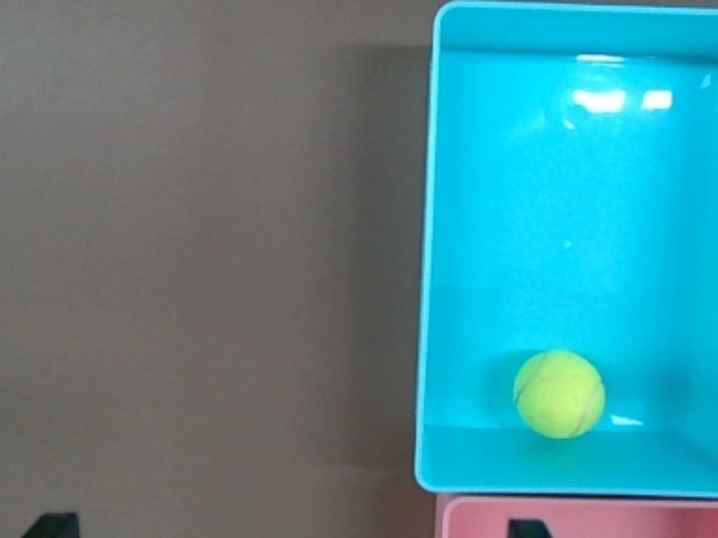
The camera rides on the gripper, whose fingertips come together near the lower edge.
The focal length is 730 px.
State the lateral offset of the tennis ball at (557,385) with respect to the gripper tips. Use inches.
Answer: About 6.7 in right.
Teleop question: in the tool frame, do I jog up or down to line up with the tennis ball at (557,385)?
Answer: The gripper should go down.
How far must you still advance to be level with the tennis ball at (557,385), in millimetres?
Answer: Roughly 364 mm.
